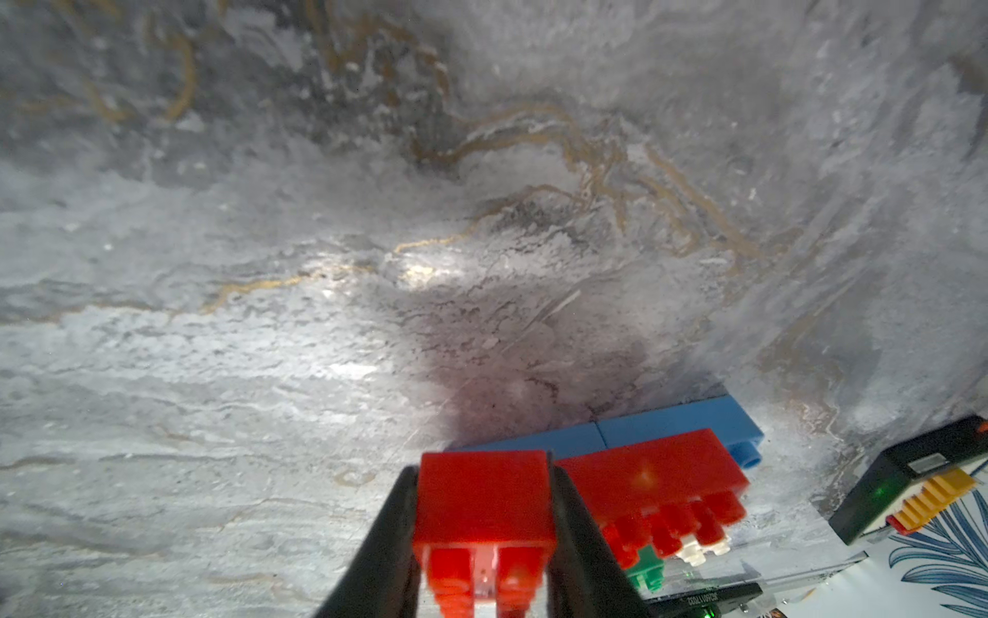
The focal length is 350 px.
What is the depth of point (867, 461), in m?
0.239
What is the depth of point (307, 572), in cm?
17.1
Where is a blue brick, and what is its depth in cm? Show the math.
Position in the image: (718, 415)
Edge pixels: (628, 415), (763, 436)
Size in pixels = √((763 − 628)² + (436 − 415)²) = 137 px
True size ≈ 5.3 cm
Depth = focal length × true size / size in pixels = 350 × 5.3 / 137 = 13.5 cm
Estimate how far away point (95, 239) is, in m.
0.069
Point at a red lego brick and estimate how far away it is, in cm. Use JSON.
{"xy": [660, 490], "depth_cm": 11.3}
